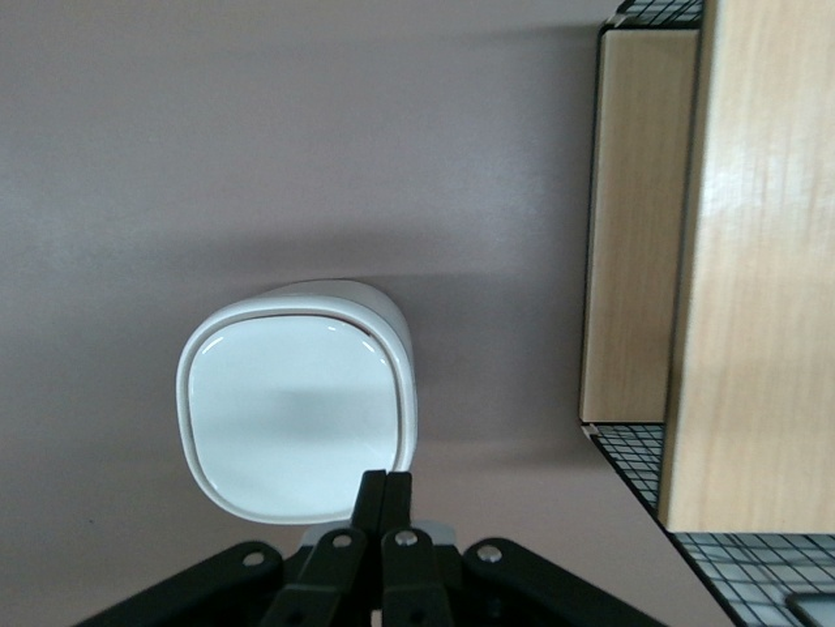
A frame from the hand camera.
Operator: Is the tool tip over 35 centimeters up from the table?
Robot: no
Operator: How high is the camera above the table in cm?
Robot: The camera is at 39.4 centimeters.
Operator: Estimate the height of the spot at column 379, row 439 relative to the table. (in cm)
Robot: Its height is 13.3 centimeters.
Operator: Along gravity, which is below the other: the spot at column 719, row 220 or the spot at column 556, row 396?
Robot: The spot at column 556, row 396 is lower.
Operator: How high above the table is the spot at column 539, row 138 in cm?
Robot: It's 0.0 centimeters up.
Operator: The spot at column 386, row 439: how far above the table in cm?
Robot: Its height is 13.3 centimeters.
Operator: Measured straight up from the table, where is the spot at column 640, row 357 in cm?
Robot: It's 1.7 centimeters up.
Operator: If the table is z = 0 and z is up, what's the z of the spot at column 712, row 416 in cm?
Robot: Its height is 15.9 centimeters.
